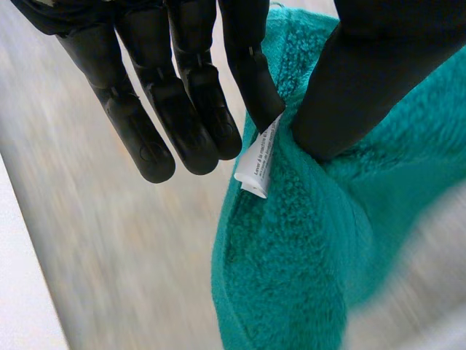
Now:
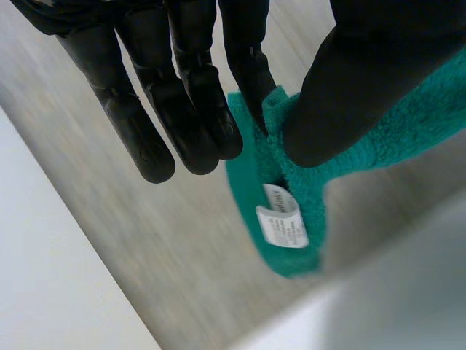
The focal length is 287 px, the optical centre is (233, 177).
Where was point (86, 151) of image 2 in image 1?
[76, 212]
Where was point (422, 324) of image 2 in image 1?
out of view
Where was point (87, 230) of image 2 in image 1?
[57, 299]
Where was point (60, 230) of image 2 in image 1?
[27, 298]
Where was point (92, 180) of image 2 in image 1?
[75, 244]
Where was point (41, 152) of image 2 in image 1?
[30, 208]
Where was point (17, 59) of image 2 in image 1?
[31, 116]
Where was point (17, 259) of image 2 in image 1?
out of view
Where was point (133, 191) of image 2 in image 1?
[117, 261]
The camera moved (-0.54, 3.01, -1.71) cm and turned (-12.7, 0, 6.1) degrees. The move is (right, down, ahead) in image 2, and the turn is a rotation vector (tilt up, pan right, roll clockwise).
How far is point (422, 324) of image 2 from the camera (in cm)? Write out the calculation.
Same point in image 1: out of view, so can't triangulate
Depth ≈ 37.9 cm
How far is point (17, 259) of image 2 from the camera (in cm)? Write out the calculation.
Same point in image 1: out of view, so can't triangulate
Depth ≈ 47.0 cm
